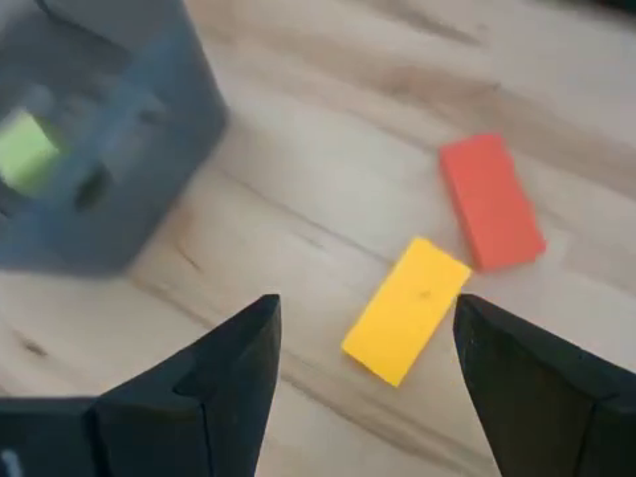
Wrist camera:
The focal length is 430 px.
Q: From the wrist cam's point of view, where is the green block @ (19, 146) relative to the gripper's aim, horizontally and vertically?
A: Approximately 165 mm left and 25 mm up.
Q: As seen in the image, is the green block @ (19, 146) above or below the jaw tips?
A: The green block @ (19, 146) appears above the jaw tips in the image.
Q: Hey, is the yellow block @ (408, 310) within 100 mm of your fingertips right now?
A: yep
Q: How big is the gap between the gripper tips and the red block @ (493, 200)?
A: Close to 111 mm.
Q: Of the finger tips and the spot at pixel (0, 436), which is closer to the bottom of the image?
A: The spot at pixel (0, 436) is closer to the bottom edge than the finger tips.
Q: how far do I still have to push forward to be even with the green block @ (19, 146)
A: Roughly 118 mm.
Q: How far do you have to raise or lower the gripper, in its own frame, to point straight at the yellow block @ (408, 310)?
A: Move 37 mm down.
